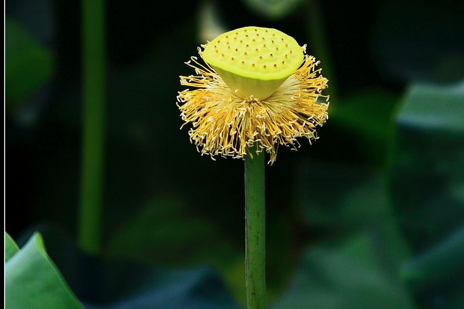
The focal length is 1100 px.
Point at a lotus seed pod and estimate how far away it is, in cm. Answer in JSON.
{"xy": [253, 60], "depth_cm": 55.7}
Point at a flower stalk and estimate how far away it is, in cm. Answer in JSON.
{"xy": [255, 252], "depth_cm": 57.2}
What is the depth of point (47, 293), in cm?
58.9
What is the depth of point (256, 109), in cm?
57.2
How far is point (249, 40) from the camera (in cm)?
56.8
